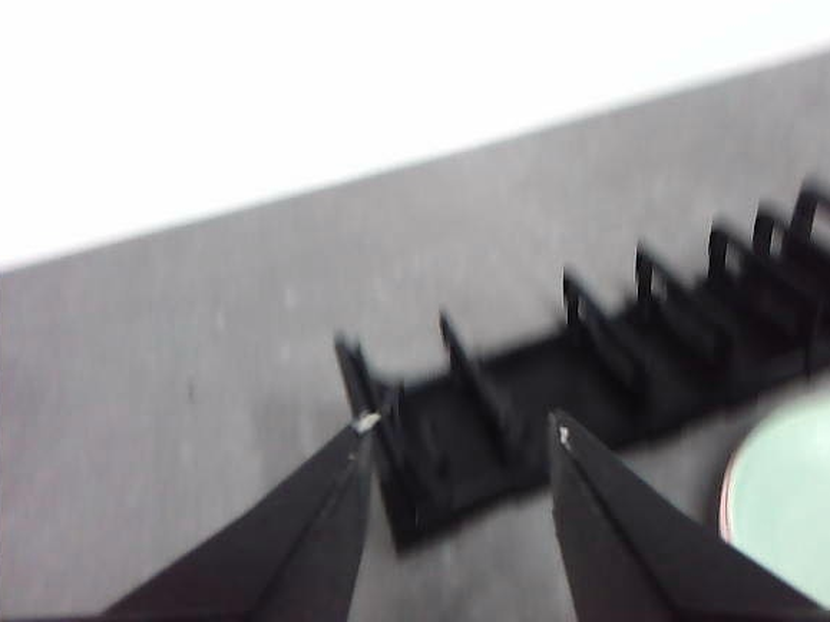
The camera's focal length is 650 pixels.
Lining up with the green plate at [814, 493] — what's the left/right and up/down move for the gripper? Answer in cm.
right 21.5 cm / down 19.2 cm
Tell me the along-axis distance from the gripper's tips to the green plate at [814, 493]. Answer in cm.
22.4 cm
